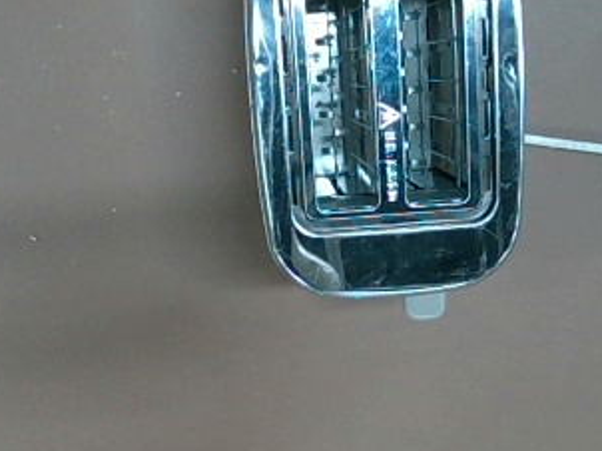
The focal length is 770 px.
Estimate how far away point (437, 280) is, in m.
0.458
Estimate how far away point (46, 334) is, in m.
0.668
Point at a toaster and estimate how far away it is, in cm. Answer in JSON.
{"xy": [387, 70], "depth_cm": 43.7}
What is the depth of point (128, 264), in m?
0.653
